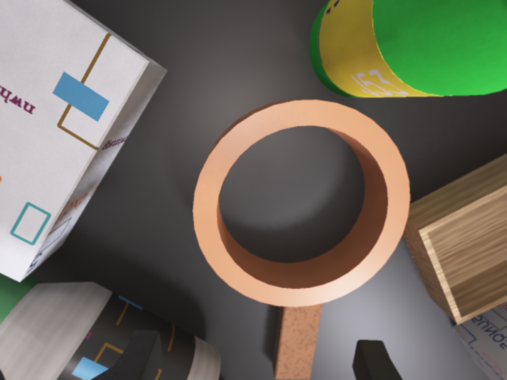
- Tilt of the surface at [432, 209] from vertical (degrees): 0°
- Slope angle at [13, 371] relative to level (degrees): 30°
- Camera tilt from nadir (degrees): 17°
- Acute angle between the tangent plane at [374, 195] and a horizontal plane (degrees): 90°
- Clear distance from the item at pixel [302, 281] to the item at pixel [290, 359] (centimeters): 0.5 centimeters
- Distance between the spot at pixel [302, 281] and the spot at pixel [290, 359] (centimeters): 5.5 centimeters
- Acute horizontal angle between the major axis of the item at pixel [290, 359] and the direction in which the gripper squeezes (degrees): 86°
